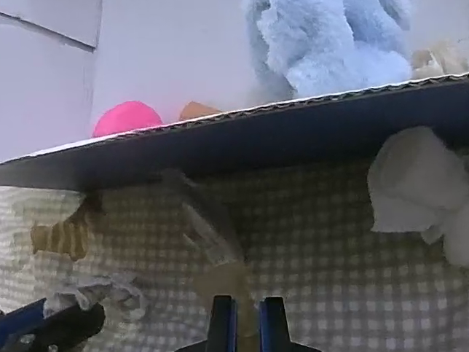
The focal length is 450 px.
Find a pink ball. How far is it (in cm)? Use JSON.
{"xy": [132, 115], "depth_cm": 24.3}
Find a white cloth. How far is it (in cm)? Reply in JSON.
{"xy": [431, 190], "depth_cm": 13.5}
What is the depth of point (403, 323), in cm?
16.5
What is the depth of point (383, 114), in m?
0.107
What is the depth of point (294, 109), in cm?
9.9
